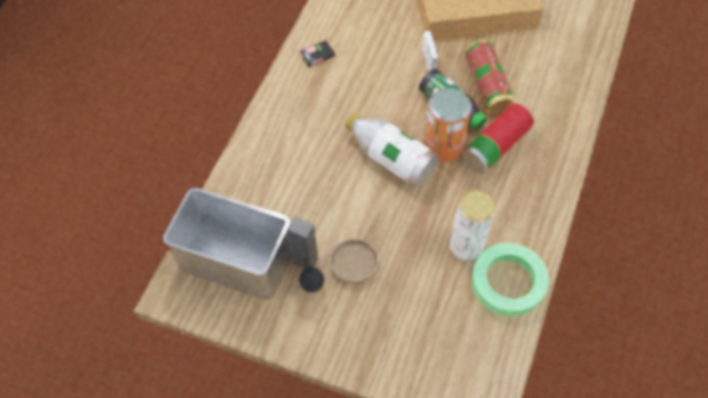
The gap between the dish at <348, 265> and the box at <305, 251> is 19mm.
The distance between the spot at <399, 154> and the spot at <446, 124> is 90mm.
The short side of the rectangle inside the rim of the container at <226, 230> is 96mm.
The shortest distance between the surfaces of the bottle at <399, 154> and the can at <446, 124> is 9mm.
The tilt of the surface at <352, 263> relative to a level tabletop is 0 deg.
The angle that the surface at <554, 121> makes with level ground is 0 deg.
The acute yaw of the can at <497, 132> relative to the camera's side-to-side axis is 46 deg.
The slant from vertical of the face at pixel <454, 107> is 89 deg.
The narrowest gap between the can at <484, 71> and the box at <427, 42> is 56mm.
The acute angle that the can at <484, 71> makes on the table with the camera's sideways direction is 77 deg.
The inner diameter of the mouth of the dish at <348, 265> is 71mm.
